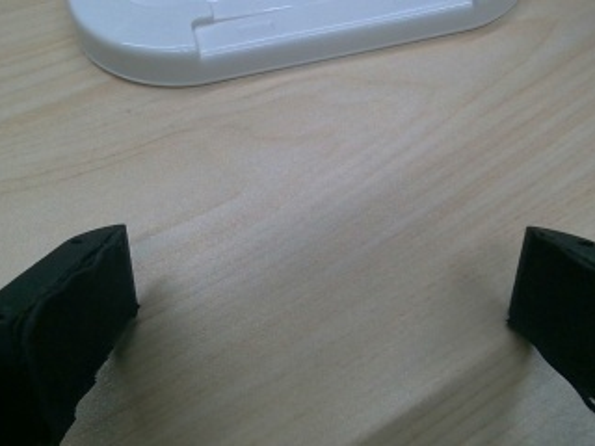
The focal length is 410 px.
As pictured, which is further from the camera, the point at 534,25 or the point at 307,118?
the point at 534,25

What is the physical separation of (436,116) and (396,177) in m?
0.027

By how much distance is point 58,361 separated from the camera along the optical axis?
62mm

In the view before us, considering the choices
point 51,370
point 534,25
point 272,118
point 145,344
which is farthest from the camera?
point 534,25

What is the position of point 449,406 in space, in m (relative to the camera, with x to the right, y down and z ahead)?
(0.034, 0.041, 0.090)

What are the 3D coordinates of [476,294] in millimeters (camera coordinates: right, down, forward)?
(45, 18, 102)

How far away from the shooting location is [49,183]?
0.114 m

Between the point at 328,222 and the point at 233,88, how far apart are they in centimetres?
5.6

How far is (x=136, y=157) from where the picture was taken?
4.66 inches

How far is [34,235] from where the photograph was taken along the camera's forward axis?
0.106 meters

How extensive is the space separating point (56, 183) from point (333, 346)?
0.294 ft

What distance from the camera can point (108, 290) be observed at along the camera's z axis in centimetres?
7.6

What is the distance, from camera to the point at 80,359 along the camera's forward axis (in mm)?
67

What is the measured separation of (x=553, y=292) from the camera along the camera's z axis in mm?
73

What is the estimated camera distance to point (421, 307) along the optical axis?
10.0cm

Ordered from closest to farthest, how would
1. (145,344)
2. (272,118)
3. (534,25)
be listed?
(145,344) → (272,118) → (534,25)

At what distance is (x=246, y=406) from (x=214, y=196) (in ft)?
0.181

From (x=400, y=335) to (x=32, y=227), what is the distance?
10.1cm

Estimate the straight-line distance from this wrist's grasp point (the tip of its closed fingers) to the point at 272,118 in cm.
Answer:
4.4

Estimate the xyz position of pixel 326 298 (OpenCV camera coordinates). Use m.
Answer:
(0.007, 0.019, 0.101)

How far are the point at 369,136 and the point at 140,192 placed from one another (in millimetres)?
69

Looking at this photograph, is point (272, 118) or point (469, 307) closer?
point (469, 307)

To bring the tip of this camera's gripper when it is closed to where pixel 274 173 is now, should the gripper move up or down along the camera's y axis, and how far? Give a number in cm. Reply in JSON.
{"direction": "up", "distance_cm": 2.2}

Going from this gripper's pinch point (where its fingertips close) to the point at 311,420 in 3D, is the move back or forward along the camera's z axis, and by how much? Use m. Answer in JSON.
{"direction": "back", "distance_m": 0.026}

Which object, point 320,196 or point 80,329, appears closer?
point 80,329

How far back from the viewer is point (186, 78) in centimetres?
12.8

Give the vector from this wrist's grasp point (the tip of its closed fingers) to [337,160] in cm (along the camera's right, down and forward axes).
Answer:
(0.5, -2.6, 0.5)
